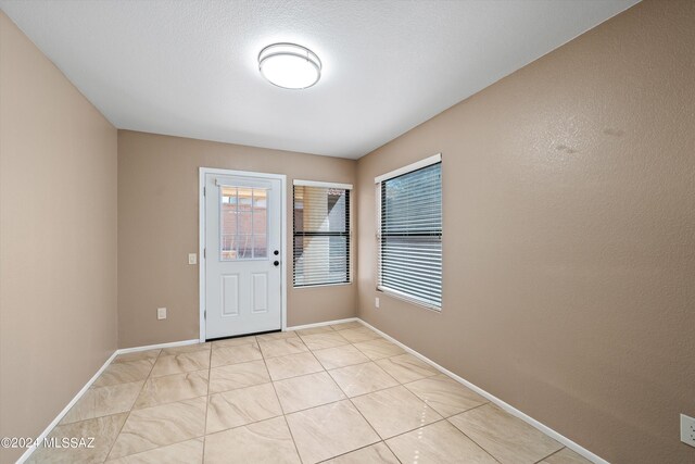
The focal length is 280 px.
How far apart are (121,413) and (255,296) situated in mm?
1728

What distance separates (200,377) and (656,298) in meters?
3.23

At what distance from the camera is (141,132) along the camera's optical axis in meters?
3.16

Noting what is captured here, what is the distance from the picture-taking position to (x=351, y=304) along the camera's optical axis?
4.24m

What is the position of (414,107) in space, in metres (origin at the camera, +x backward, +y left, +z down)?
(-2.58, -0.61, -1.13)

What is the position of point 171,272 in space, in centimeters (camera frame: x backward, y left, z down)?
(-327, 203, 46)

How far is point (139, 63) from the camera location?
195cm

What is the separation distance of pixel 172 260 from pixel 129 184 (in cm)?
94

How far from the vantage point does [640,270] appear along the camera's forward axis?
1.44m

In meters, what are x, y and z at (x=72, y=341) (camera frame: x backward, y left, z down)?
(-2.13, 2.06, 0.82)

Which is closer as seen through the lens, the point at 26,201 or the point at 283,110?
the point at 26,201

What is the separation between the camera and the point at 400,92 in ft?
7.67

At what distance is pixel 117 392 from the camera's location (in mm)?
2318

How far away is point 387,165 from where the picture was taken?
3.55m

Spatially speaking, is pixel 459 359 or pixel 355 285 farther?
pixel 355 285

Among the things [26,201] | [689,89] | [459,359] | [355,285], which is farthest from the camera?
[355,285]

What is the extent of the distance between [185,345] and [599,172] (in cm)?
407

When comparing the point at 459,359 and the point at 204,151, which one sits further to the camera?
the point at 204,151

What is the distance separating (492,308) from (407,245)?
3.85 ft

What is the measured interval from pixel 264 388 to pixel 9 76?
257 cm

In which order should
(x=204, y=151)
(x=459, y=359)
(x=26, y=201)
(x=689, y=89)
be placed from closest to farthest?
(x=689, y=89)
(x=26, y=201)
(x=459, y=359)
(x=204, y=151)

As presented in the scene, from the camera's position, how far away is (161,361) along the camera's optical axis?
9.46ft

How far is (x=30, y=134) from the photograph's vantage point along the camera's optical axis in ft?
5.53
